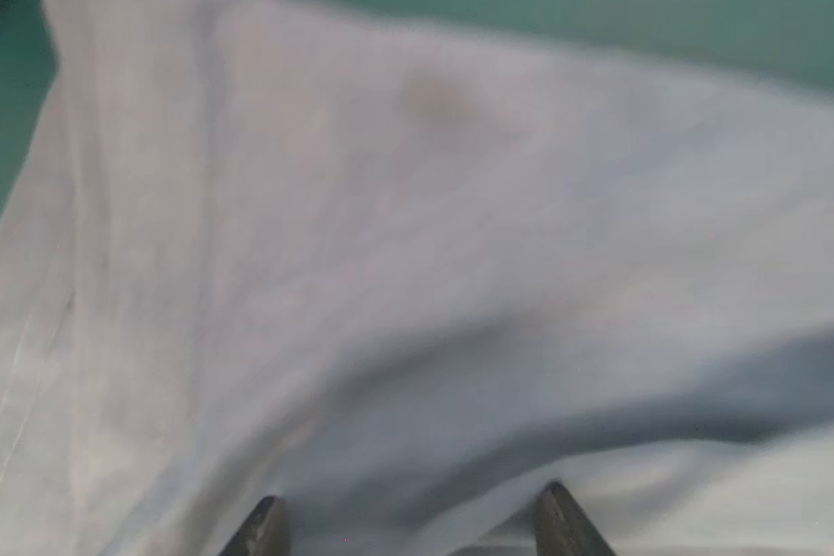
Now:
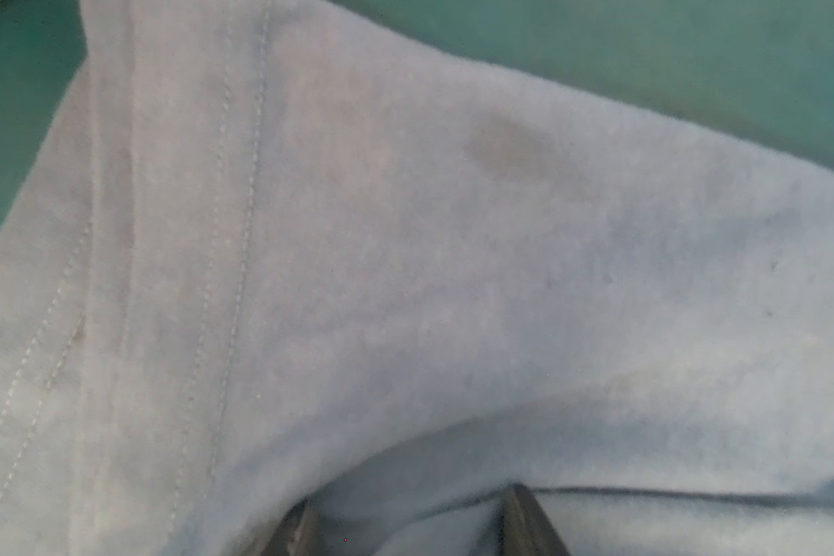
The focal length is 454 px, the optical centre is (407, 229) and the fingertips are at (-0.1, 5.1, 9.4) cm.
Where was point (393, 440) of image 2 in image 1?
[349, 374]
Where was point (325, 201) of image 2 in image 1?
[274, 163]
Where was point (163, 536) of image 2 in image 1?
[151, 476]
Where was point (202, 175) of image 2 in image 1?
[162, 151]
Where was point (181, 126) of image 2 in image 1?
[141, 110]
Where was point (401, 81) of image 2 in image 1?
[328, 49]
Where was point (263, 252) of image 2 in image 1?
[222, 216]
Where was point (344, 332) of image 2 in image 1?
[300, 280]
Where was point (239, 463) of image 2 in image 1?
[213, 407]
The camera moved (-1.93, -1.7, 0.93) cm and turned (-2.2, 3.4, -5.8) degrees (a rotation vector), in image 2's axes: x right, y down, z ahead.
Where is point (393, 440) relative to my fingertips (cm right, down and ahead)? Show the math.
In image 1: (349, 374)
Lens distortion: small
With the camera's turn undone = (349, 374) rotated by (2.2, -3.4, 5.8) degrees = (309, 348)
Shift in y = 348 - 440 = -92 px
Pixels from centre = 348 - 229 = 119 px
Depth = (focal length * move down - pixels from centre * move ahead) / shift = (454 * (-1.7) - 119 * 0.93) / (-92) = (-771.8 - 110.67) / (-92) = -882.47 / (-92) = 9.6 cm
Right of the camera ~ -0.3 cm
Down from the camera ~ 4.1 cm
Offset = (right, down, depth) - fingertips = (-0.3, 4.1, 9.6) - (-0.1, 5.1, 9.4) = (-0.2, -1.0, 0.2) cm
If I closed now, would that point be between the fingertips? maybe
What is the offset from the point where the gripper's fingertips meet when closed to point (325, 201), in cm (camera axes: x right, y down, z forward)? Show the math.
In image 1: (274, 163)
Lens distortion: small
With the camera's turn undone = (274, 163) rotated by (2.2, -3.4, 5.8) degrees = (252, 129)
Shift in x = 252 - 325 = -73 px
Pixels from centre = 252 - 407 = -155 px
Depth = (focal length * move right - pixels from centre * move ahead) / shift = (454 * (-1.93) - (-155) * 0.93) / (-73) = (-876.22 - (-144.15)) / (-73) = -732.07 / (-73) = 10.0 cm
Right of the camera = (x - centre x) * depth / focal length = (325 - 407) * 10.0 / 454 = -1.8 cm
Down from the camera = (y - centre y) * depth / focal length = (201 - 229) * 10.0 / 454 = -0.6 cm
Offset = (right, down, depth) - fingertips = (-1.8, -0.6, 10.0) - (-0.1, 5.1, 9.4) = (-1.7, -5.7, 0.6) cm
If I closed now, would that point be between the fingertips? no
